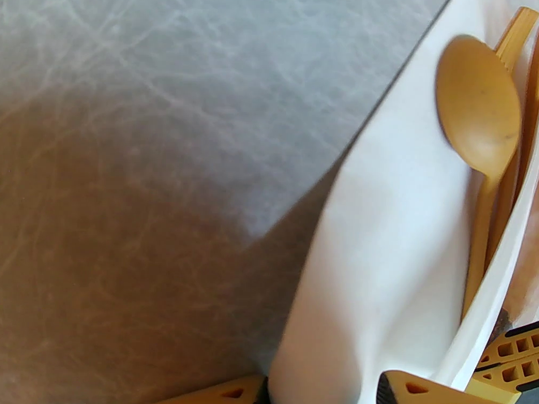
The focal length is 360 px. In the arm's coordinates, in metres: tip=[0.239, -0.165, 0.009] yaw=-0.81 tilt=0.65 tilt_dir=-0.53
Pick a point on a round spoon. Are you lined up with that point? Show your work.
Round spoon: pixel (479, 112)
Spot straight below the gripper: (294, 365)
Error right in the picture ≈ 0.058 m
Error up in the picture ≈ 0.068 m
Picture right, in the arm's axes = (cos(yaw), sin(yaw)) = (cos(-0.81), sin(-0.81)) = (0.689, -0.724)
Picture up, in the arm's axes = (-sin(yaw), cos(yaw)) = (0.724, 0.689)
Move = error right · picture right + error up · picture up = 0.058 · (0.689, -0.724) + 0.068 · (0.724, 0.689) = (0.089, 0.005) m
Target = tip + move = (0.239, -0.165) + (0.089, 0.005) = (0.328, -0.160) m
Length of the move = √(0.089² + 0.005²) = 0.089 m
Lined up (within 0.02 m)? 0.089 ≥ 0.02, so no
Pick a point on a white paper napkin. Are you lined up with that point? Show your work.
White paper napkin: pixel (377, 304)
Spot straight below the gripper: (294, 365)
Error right in the picture ≈ 0.027 m
Error up in the picture ≈ 0.012 m
Picture right, in the arm's axes = (cos(yaw), sin(yaw)) = (cos(-0.81), sin(-0.81)) = (0.689, -0.724)
Picture up, in the arm's axes = (-sin(yaw), cos(yaw)) = (0.724, 0.689)
Move = error right · picture right + error up · picture up = 0.027 · (0.689, -0.724) + 0.012 · (0.724, 0.689) = (0.027, -0.011) m
Target = tip + move = (0.239, -0.165) + (0.027, -0.011) = (0.266, -0.176) m
Length of the move = √(0.027² + (-0.011)²) = 0.029 m
Lined up (within 0.02 m)? 0.029 ≥ 0.02, so no
